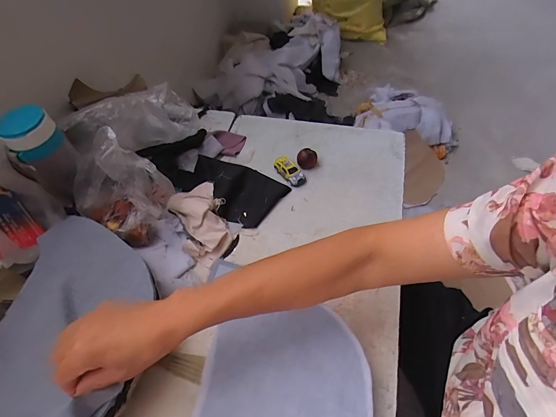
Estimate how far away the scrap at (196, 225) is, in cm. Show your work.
Edges: (180, 192), (209, 267)
Real size ≈ 12.6 cm
Apparent size = √((209 − 180)² + (267 − 192)²) = 80 px
Focal length ≈ 330 px
Distance = focal length × real size ÷ apparent size = 330 × 12.6 ÷ 80 = 52.0 cm
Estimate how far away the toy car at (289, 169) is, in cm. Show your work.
Edges: (276, 158), (303, 184)
Real size ≈ 6.5 cm
Apparent size = √((303 − 276)² + (184 − 158)²) = 37 px
Distance = focal length × real size ÷ apparent size = 330 × 6.5 ÷ 37 = 58.0 cm
